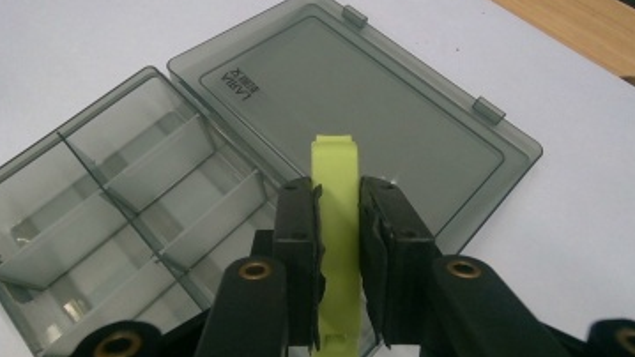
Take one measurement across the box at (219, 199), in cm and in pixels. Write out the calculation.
Real span ≈ 27.6 cm
Opposite edges: (2, 304), (453, 87)
Span in the image = √((453 − 2)² + (304 − 87)²) = 500 px
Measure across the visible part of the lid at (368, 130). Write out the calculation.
Real span ≈ 20.5 cm
Opposite edges: (226, 32), (489, 214)
Span in the image = √((489 − 226)² + (214 − 32)²) = 320 px
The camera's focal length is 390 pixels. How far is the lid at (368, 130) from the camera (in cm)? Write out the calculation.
Distance = focal length × real span / span in the image = 390 × 20.5 / 320 = 25.0 cm
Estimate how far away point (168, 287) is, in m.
0.21
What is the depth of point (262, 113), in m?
0.24
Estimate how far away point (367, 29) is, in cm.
27.5
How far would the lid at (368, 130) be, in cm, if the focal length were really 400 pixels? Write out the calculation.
Distance = focal length × real span / span in the image = 400 × 20.5 / 320 = 25.6 cm
